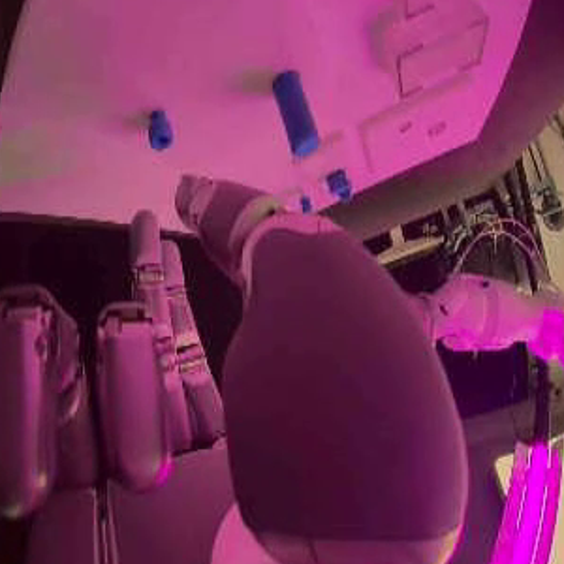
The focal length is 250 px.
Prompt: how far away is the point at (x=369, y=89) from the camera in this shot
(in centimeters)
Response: 16.8cm

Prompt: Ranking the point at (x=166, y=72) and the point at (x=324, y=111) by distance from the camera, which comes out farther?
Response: The point at (x=324, y=111)

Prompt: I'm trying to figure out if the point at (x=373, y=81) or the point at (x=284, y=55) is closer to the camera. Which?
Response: The point at (x=284, y=55)

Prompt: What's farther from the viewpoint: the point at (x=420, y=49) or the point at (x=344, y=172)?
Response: The point at (x=344, y=172)

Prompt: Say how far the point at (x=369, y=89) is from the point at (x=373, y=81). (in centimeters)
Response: 0.7cm

